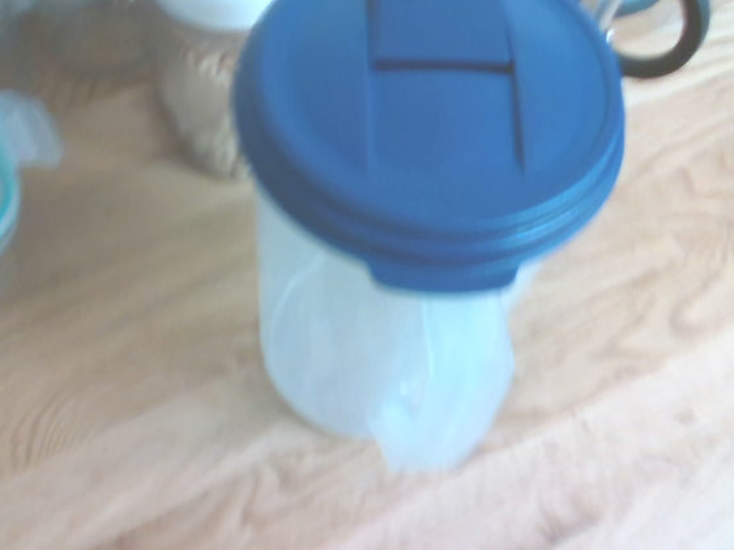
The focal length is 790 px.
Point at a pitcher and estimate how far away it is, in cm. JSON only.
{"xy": [401, 348], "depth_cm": 32.5}
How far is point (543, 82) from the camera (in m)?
0.26
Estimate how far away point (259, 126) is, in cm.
25.3
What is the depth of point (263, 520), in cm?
39.7
